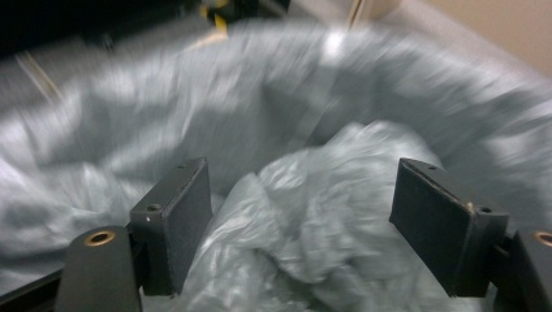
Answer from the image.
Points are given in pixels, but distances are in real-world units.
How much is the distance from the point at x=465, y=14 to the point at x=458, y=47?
Around 1.9ft
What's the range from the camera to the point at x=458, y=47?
Around 5.6ft
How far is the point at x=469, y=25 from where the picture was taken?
Around 4.0ft
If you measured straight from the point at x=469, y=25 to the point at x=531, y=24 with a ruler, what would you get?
Around 0.7ft
